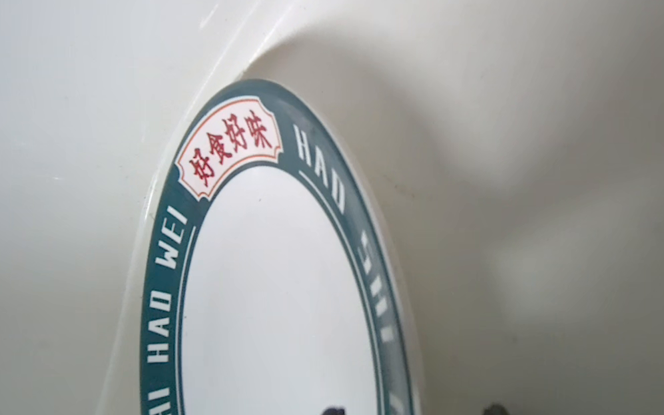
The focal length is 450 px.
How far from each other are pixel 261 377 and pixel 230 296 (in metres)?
0.03

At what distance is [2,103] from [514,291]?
199mm

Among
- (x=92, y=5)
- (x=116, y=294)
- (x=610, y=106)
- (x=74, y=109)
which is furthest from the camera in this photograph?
(x=116, y=294)

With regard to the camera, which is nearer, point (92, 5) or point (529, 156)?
point (529, 156)

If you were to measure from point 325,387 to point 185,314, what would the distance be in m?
0.10

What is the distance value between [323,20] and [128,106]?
0.10m

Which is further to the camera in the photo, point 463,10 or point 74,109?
point 74,109

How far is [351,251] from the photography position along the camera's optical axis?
0.12 metres

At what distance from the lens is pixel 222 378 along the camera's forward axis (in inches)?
7.35

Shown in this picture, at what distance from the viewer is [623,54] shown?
0.226 feet

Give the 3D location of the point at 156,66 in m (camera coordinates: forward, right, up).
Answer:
(0.182, -0.064, 0.051)

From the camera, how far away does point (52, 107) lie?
198 mm

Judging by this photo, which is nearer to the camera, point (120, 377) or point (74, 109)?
point (74, 109)

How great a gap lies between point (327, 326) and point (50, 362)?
0.16 meters

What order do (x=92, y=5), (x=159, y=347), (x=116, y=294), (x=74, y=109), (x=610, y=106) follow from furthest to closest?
(x=116, y=294) > (x=159, y=347) > (x=74, y=109) > (x=92, y=5) > (x=610, y=106)

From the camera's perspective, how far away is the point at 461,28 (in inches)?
3.84

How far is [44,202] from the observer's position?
0.23 metres

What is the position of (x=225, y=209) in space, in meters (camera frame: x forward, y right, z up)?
(0.184, -0.039, 0.000)

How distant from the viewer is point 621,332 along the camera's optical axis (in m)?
0.07

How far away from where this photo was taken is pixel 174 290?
0.22m

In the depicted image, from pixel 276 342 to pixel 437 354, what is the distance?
0.07 metres

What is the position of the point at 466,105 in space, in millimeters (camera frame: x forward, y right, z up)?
(97, 31, 22)

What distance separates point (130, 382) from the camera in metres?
0.24
